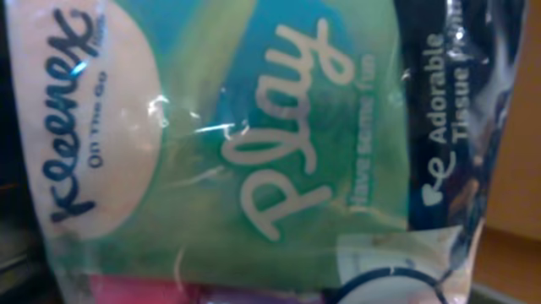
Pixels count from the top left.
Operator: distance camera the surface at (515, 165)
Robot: Looks like 31.3 inches.
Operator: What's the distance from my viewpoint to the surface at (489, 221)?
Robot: The camera is 34.7 inches from the surface at (489, 221).
